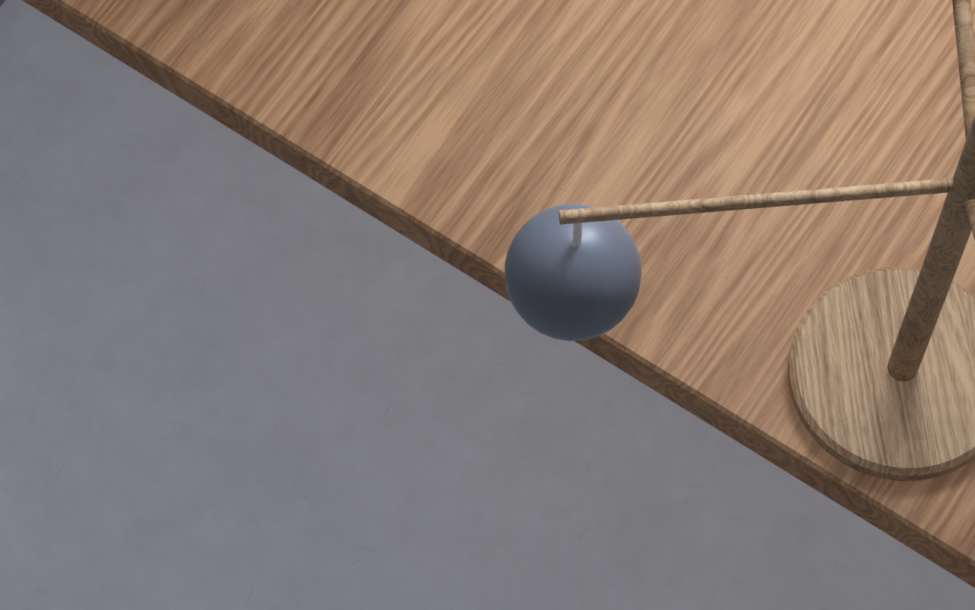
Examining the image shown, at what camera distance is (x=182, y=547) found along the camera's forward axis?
2.067m

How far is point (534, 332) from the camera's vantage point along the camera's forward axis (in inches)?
84.24

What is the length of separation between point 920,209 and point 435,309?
0.875 metres

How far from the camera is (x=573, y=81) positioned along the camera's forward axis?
4.435ft

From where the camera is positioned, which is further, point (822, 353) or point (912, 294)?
point (822, 353)

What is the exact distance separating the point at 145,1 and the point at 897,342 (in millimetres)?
452

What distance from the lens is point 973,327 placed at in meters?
1.277

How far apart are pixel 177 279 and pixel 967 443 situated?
1047 mm

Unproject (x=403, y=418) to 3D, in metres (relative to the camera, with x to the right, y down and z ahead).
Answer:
(-0.071, 0.095, 2.110)

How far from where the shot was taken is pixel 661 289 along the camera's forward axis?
51.29 inches

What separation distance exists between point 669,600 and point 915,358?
0.836m

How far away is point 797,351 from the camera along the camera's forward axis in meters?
1.273

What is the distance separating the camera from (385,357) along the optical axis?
213.2 centimetres

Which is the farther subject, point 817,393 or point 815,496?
point 815,496

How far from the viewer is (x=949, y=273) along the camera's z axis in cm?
114.5

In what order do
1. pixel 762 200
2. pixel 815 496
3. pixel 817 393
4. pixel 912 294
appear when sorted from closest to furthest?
pixel 762 200 < pixel 912 294 < pixel 817 393 < pixel 815 496

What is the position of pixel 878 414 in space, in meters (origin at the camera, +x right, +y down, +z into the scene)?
(0.196, 0.055, 1.259)
